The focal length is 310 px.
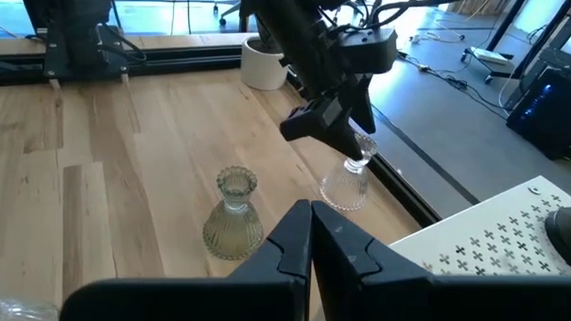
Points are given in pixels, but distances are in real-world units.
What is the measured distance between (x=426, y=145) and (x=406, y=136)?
0.150 meters

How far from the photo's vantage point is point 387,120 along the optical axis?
7.412 feet

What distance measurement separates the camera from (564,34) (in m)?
2.407

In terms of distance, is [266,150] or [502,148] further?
[502,148]

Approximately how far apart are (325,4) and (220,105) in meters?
0.303

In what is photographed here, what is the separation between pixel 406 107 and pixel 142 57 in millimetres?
2251

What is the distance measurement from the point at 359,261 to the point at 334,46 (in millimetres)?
294

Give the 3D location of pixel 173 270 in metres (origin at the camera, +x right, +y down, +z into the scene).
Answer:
(-0.114, 0.112, 0.312)

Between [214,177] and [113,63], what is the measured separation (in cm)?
31.2

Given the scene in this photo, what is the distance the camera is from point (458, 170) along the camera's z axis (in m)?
1.948

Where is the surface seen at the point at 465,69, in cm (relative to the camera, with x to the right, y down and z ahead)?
(191.4, -97.0, 321.7)

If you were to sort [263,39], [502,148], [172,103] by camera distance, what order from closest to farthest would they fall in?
[172,103] → [263,39] → [502,148]

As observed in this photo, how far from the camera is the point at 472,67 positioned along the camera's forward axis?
329.1 cm

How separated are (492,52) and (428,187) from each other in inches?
93.39

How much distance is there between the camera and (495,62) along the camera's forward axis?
3.153 metres

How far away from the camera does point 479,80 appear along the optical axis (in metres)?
3.074

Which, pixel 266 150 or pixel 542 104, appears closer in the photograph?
pixel 266 150

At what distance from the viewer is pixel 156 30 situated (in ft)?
8.632

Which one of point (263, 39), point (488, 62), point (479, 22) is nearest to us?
point (263, 39)

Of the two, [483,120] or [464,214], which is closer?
[464,214]

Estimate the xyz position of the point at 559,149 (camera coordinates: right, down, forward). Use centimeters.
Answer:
(198.1, -7.8, 218.7)

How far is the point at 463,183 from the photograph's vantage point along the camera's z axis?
1860mm

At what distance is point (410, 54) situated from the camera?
3.295 meters
